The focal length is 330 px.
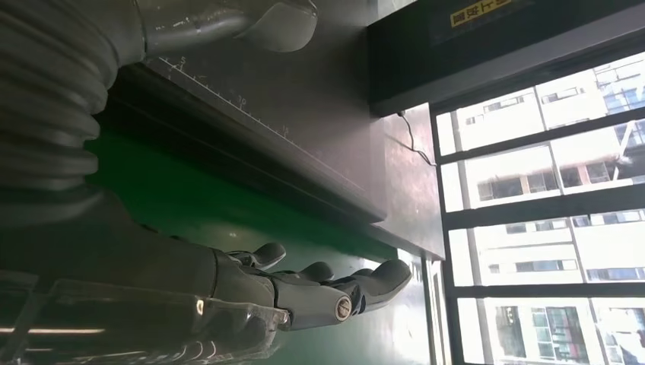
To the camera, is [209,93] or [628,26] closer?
[209,93]

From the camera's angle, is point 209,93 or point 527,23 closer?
point 209,93

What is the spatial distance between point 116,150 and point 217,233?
0.375 ft

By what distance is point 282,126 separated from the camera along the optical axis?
280mm

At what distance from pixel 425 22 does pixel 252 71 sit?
251 mm

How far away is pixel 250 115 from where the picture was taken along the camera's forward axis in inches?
9.89

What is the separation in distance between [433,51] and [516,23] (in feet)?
0.280

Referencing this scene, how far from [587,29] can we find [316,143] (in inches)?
10.90

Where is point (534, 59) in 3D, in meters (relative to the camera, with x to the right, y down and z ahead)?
(0.224, -0.134, 0.341)

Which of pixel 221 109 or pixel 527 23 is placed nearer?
pixel 221 109

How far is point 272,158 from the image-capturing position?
0.278 m

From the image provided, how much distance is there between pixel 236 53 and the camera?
0.813 feet

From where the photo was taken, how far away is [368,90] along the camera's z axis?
0.427 meters

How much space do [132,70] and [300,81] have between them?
0.509 ft

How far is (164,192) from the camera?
0.278 metres

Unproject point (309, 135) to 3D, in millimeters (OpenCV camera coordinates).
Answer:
(-11, -49, 311)

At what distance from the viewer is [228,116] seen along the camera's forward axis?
0.235m

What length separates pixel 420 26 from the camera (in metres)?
0.399

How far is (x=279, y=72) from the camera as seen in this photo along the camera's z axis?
0.286 m

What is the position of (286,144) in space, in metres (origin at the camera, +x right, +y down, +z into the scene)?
(-0.030, -0.036, 0.282)

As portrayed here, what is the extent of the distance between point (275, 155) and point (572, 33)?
305 mm
